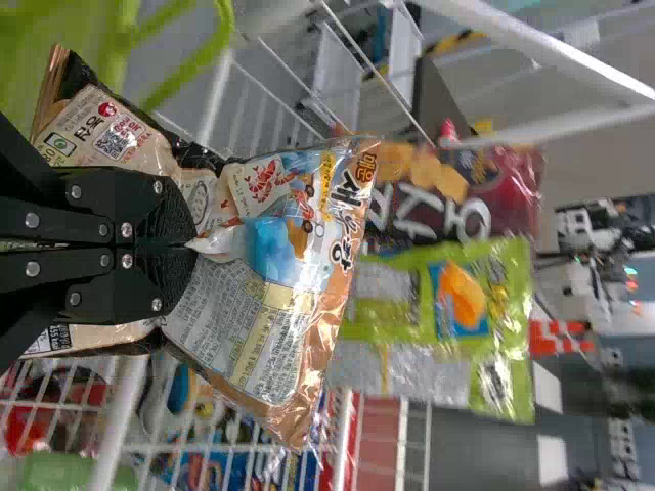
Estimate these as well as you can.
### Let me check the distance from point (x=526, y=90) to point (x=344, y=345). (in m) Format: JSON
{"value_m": 1.687}

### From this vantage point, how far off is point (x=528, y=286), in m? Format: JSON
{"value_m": 0.372}

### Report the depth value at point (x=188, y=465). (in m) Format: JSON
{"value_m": 0.417}

